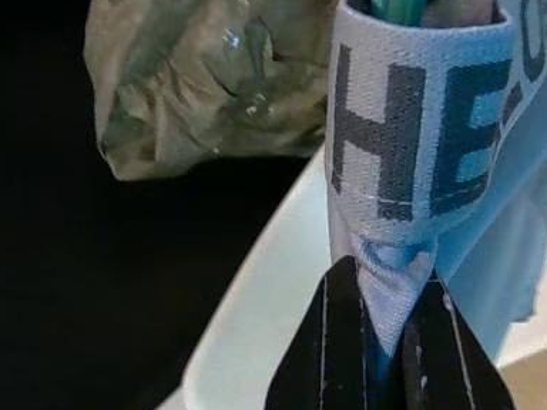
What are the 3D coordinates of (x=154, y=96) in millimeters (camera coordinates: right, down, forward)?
(-182, -168, 902)

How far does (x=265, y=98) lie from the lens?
3.320 feet

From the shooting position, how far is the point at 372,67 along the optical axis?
0.08m

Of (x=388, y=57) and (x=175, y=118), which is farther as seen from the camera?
(x=175, y=118)

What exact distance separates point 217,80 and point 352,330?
894 mm

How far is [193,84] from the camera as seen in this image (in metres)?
0.91

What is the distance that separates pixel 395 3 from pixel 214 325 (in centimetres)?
75.6

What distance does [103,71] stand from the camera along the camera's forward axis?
3.038ft

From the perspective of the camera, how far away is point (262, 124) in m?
1.06

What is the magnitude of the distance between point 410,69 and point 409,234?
25mm

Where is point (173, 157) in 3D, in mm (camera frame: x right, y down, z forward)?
(-169, -82, 995)

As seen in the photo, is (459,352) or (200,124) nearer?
(459,352)

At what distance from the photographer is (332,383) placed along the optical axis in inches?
2.86

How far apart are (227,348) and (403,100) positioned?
2.482ft

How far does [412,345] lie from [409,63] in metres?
0.04

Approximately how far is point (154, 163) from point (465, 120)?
3.076 ft

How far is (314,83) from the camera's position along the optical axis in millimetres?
1023

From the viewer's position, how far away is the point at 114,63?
36.02 inches

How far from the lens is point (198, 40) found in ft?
2.86

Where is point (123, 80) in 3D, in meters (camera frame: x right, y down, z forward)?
(-0.235, -0.197, 0.923)
